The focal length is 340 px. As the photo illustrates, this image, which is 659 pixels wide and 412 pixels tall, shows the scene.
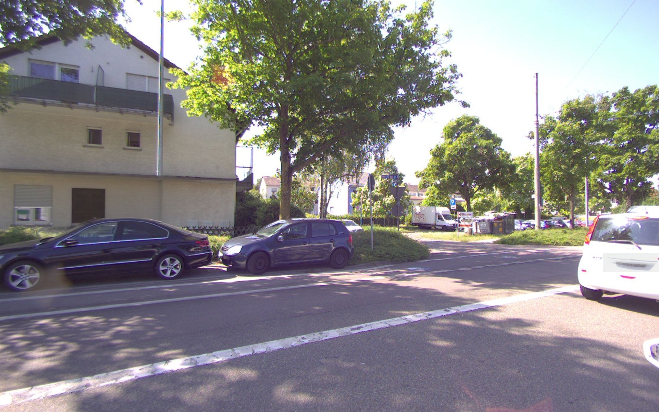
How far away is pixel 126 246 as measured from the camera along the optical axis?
787 cm

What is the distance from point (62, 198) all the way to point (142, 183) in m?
3.32

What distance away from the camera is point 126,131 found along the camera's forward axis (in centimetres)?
1826

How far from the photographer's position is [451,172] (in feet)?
89.8

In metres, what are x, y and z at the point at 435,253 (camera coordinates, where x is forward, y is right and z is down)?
(14.32, 4.49, 1.92)

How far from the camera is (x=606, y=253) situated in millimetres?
5493

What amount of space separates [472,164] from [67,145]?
28544mm

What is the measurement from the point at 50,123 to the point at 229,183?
322 inches

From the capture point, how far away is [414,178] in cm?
2933

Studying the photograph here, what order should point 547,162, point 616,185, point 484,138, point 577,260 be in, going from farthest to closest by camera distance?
point 616,185
point 484,138
point 547,162
point 577,260

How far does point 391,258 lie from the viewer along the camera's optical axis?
11.9 m

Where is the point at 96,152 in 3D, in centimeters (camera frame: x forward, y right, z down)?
(1613, -1104, -242)

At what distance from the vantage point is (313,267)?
1029cm

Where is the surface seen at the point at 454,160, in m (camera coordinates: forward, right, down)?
(25.99, 9.62, -3.32)

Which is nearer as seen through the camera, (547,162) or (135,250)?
(135,250)

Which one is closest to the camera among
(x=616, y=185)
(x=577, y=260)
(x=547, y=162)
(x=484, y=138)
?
(x=577, y=260)

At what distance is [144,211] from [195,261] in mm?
9987

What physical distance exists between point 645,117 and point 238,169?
105 ft

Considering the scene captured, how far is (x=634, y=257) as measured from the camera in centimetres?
523

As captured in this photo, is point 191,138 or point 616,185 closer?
point 191,138

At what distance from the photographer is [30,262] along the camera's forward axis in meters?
7.01

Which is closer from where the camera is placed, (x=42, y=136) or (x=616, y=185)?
(x=42, y=136)

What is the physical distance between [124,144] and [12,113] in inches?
171
